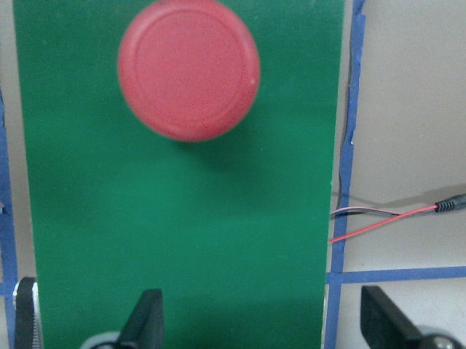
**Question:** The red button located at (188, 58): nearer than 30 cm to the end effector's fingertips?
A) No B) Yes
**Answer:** B)

